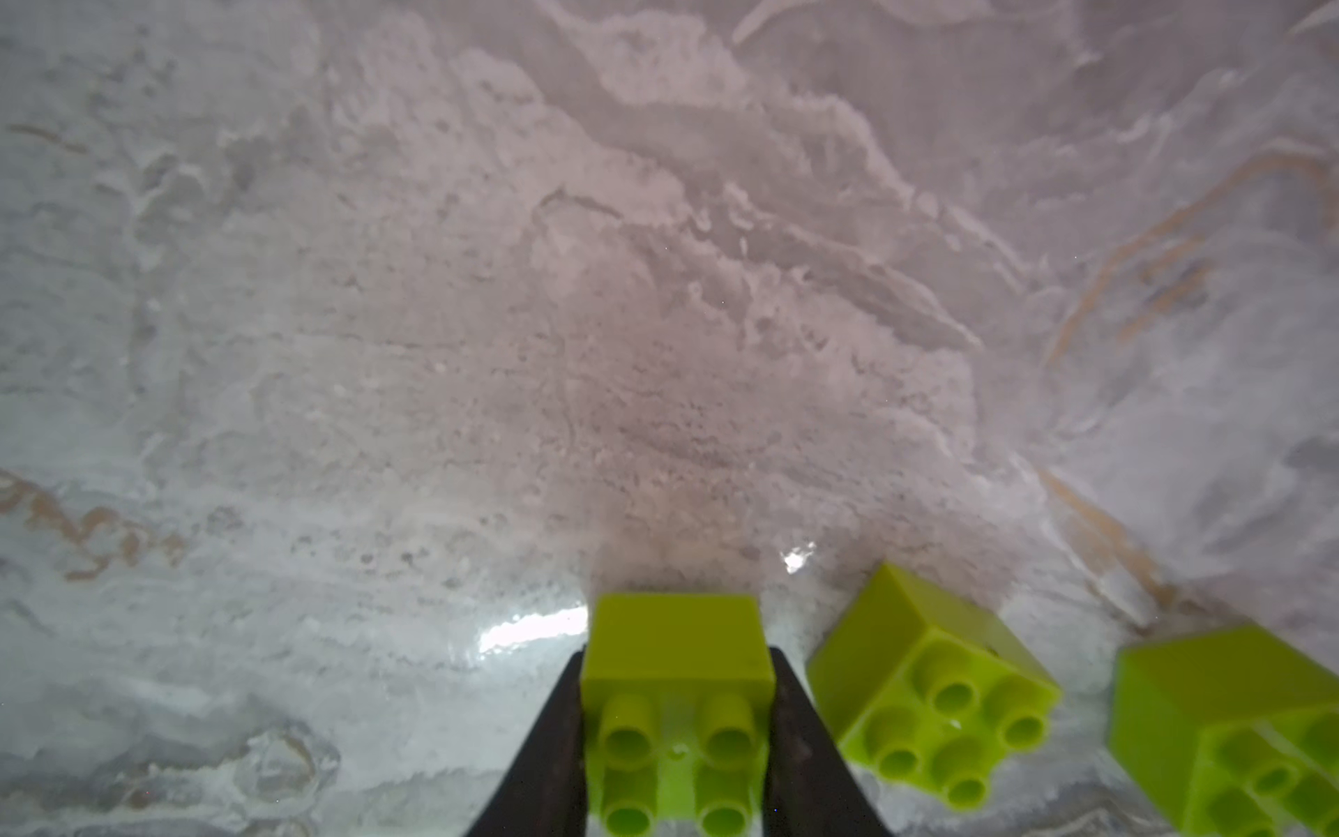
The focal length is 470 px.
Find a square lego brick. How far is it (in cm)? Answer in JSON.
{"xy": [676, 672], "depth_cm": 7.9}
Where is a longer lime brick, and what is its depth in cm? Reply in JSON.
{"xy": [1224, 710], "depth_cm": 9.4}
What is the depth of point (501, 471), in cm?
9.2
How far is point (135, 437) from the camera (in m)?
0.088
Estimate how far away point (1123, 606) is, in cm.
10.6
